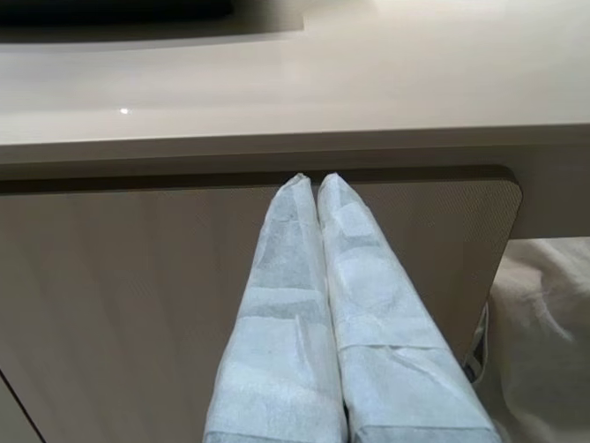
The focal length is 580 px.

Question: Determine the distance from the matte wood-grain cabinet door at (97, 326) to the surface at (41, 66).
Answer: About 20.1cm

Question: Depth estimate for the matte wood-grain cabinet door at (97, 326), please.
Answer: About 44.3cm

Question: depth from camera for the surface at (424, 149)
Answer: About 35.3cm

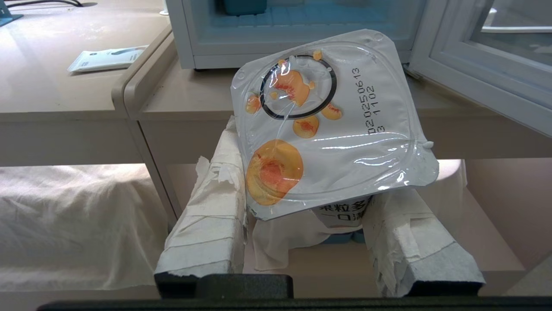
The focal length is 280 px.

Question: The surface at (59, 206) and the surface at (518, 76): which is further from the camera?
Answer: The surface at (59, 206)

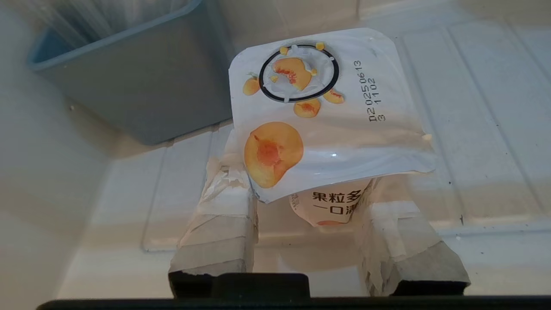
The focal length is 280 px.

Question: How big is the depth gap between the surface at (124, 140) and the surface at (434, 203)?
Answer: About 8.9cm

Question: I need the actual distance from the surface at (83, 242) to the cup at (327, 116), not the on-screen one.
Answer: About 22.5cm

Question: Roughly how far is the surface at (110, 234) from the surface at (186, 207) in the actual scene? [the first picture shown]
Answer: About 5.8cm

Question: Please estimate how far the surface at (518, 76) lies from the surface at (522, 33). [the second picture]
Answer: About 5.8cm

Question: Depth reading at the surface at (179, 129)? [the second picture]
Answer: About 38.1cm

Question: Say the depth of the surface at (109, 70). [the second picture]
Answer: About 45.2cm

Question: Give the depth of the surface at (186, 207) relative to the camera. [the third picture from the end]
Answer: About 36.6cm

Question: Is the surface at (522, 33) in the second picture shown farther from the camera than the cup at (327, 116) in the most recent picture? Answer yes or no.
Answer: Yes

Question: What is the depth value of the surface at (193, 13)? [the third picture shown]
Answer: About 16.4cm

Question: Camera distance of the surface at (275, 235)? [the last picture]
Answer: About 18.7cm

